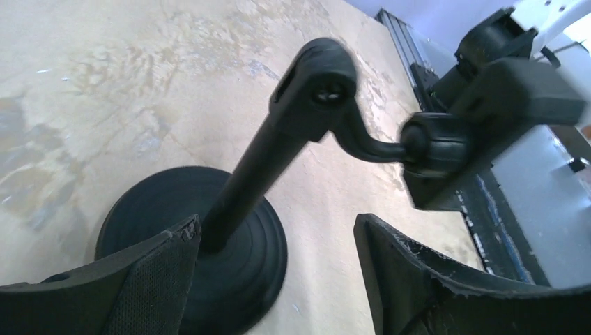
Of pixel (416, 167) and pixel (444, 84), pixel (416, 167) is higher.
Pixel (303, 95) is 140 mm above the tabletop.
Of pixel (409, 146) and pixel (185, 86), pixel (185, 86) is lower.
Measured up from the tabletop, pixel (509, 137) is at 156 mm.
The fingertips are 67 mm off the tabletop.
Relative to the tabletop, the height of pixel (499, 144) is 153 mm.
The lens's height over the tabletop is 187 mm.
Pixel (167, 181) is 16 mm above the tabletop.
